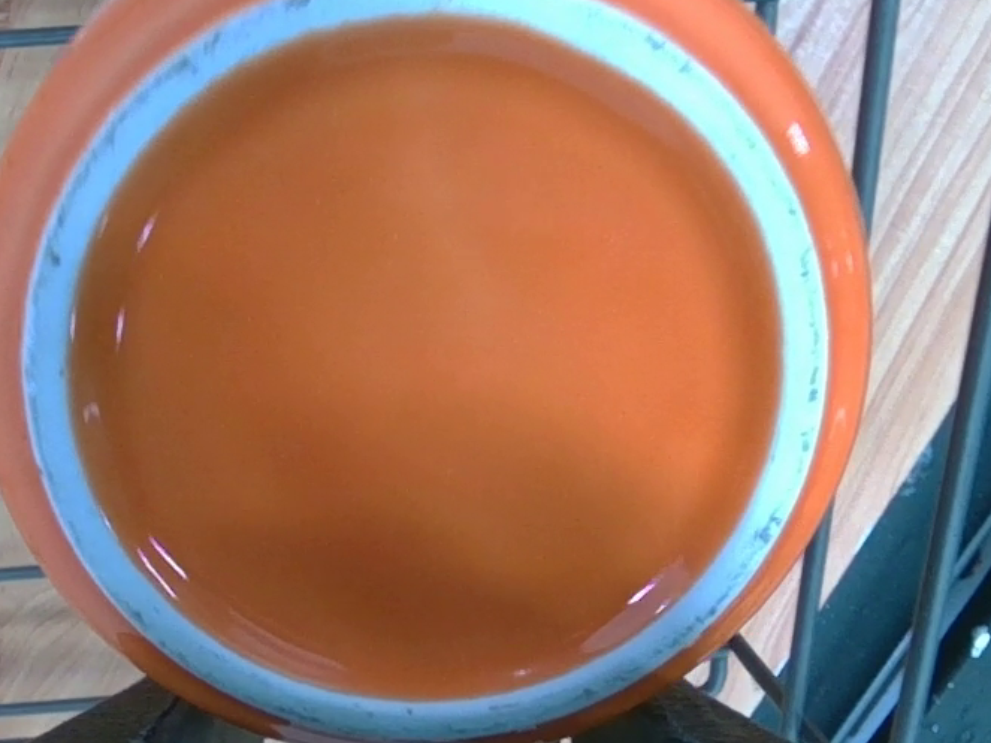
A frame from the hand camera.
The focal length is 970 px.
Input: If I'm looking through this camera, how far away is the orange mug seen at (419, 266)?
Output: The range from the camera to the orange mug seen at (419, 266) is 7.9 cm.
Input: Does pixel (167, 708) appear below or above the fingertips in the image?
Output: Pixel (167, 708) appears below the fingertips in the image.
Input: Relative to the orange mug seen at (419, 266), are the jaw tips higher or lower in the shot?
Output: In the shot, the jaw tips appear lower than the orange mug seen at (419, 266).
